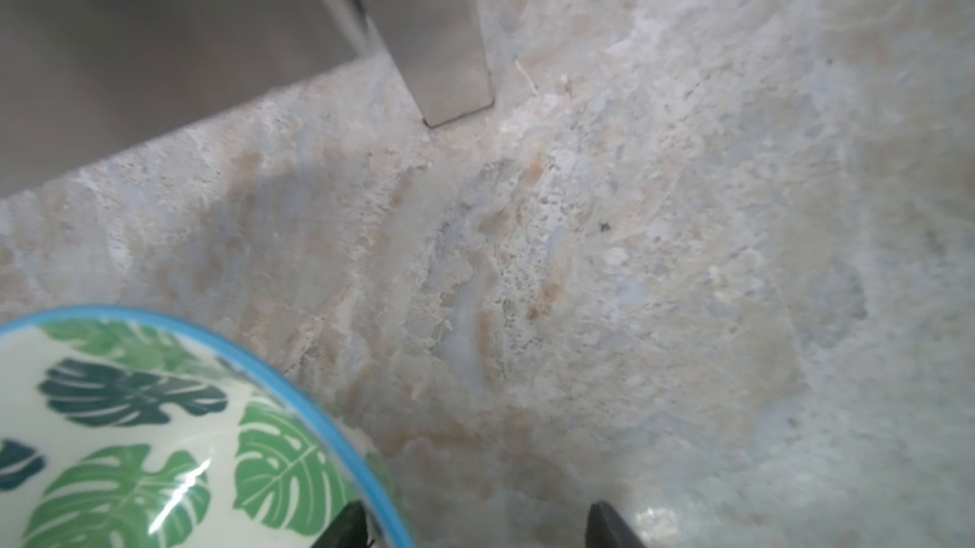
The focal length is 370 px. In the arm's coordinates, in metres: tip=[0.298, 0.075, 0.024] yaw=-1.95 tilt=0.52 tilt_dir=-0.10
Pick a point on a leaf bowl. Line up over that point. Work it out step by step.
Leaf bowl: at (116, 482)
Where the gripper would land: (479, 496)
Offset right in the image ≈ -0.091 m
Offset up in the image ≈ 0.009 m
Image right, in the arm's axes = (cos(yaw), sin(yaw)) = (cos(-1.95), sin(-1.95)) = (-0.370, -0.929)
Image up, in the arm's axes = (-sin(yaw), cos(yaw)) = (0.929, -0.370)
Move = offset right × image right + offset up × image up = -0.091 × (-0.370, -0.929) + 0.009 × (0.929, -0.370) = (0.042, 0.081) m
New position = tip + move = (0.298, 0.075) + (0.042, 0.081) = (0.340, 0.156) m
Length of the move = √(0.042² + 0.081²) = 0.091 m
Lined up already (within 0.02 m)? 0.091 ≥ 0.02, so no
